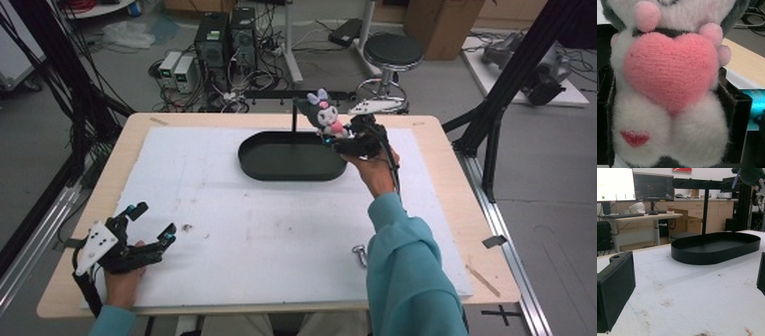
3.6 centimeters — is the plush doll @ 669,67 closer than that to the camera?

Nope.

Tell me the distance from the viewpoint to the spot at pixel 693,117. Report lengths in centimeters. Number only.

7.4

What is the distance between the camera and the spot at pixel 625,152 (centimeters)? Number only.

7.7

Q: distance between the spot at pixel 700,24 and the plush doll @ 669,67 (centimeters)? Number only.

2.0

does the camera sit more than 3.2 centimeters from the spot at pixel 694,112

Yep.

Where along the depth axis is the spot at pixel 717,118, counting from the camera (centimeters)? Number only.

7.8

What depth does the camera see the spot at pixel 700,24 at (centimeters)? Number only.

7.7

